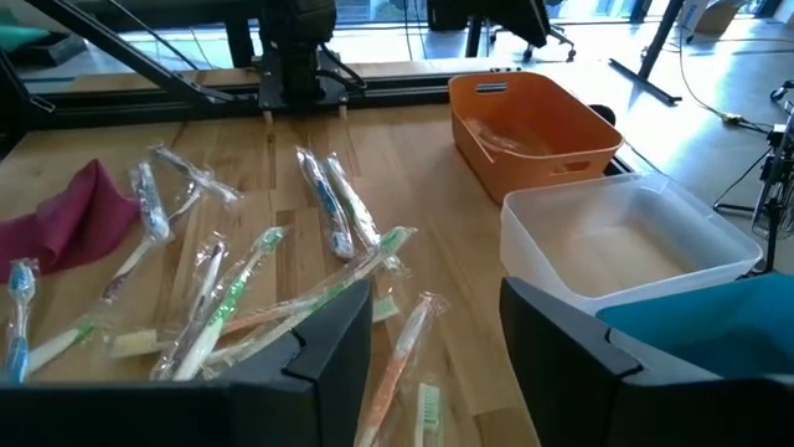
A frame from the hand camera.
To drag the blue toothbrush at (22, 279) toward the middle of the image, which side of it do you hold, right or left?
right
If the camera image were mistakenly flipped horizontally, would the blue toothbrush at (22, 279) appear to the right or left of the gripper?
right
